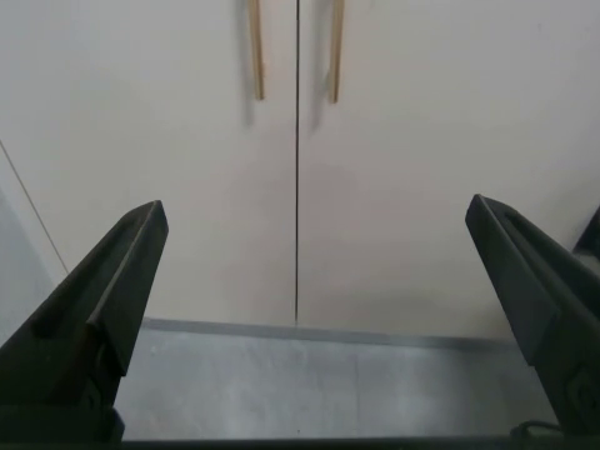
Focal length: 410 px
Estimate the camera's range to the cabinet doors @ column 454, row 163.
about 21.0 in
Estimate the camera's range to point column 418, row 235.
about 24.5 in
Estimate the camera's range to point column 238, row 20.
about 17.0 in
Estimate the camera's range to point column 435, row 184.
about 21.9 in
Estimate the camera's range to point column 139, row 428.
about 30.1 in
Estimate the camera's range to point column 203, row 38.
about 17.5 in
